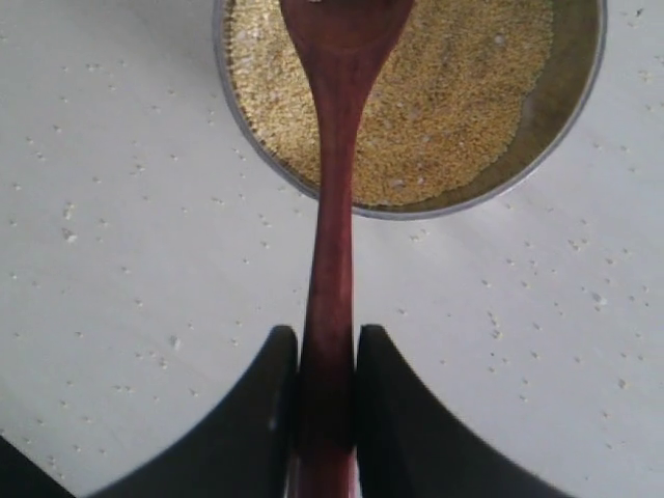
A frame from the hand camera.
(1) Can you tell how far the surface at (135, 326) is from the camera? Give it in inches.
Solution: About 9.9 inches.
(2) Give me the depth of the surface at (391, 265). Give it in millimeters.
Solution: About 249 millimeters.
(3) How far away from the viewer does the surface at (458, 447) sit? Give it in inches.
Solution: About 2.8 inches.
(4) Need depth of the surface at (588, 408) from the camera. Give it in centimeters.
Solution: About 24.7 centimeters.
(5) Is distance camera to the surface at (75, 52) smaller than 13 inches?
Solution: Yes.
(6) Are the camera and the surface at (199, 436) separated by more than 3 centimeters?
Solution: Yes.
